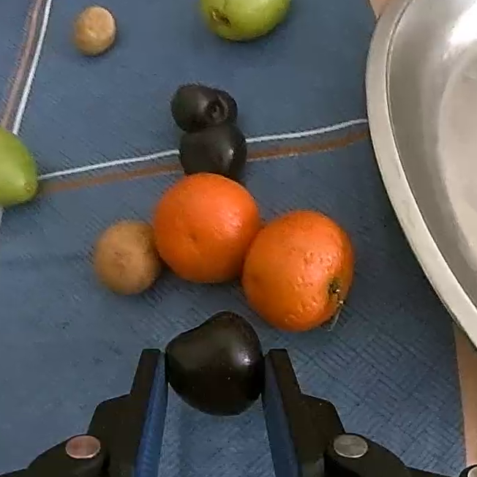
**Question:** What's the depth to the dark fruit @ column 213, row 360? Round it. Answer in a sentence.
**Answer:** The dark fruit @ column 213, row 360 sits about 0.11 m away.

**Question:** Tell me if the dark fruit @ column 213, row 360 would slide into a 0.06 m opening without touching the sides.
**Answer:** Yes.

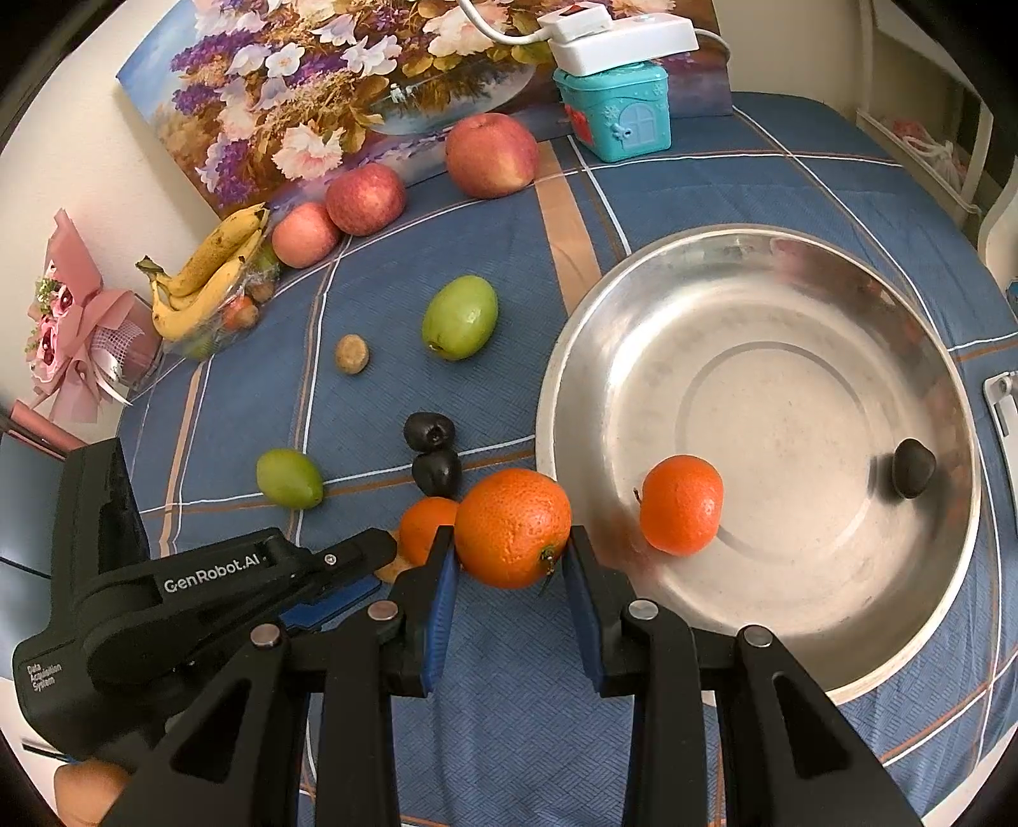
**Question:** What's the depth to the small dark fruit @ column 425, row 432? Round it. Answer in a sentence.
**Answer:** The small dark fruit @ column 425, row 432 sits about 0.19 m away.

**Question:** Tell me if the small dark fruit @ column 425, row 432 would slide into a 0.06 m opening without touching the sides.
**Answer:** Yes.

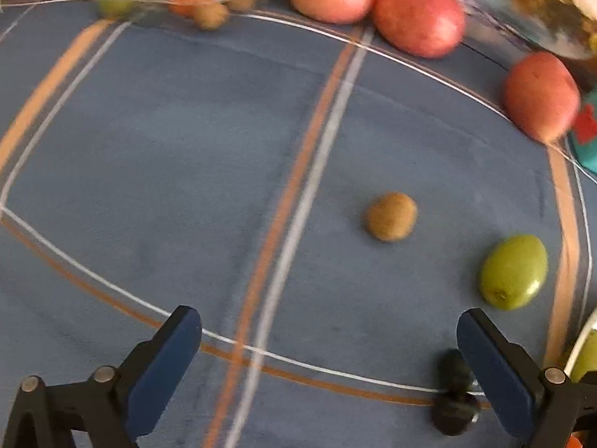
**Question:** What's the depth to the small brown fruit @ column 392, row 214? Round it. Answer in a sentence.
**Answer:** The small brown fruit @ column 392, row 214 sits about 0.15 m away.

